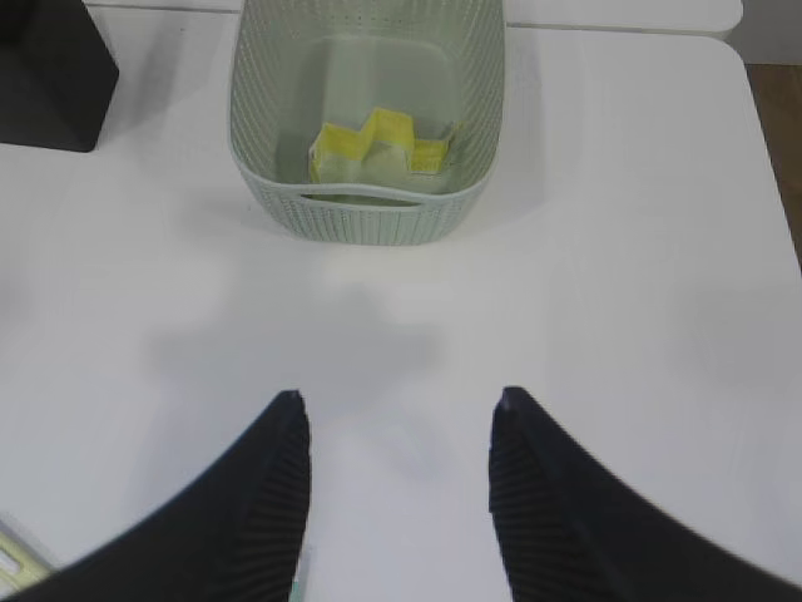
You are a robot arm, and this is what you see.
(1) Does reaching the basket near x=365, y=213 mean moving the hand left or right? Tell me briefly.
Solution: The basket near x=365, y=213? left.
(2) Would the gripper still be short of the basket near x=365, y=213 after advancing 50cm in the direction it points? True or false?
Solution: False.
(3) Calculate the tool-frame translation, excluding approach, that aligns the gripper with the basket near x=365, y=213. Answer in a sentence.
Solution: You'd move 1.4cm left and 3.6cm down.
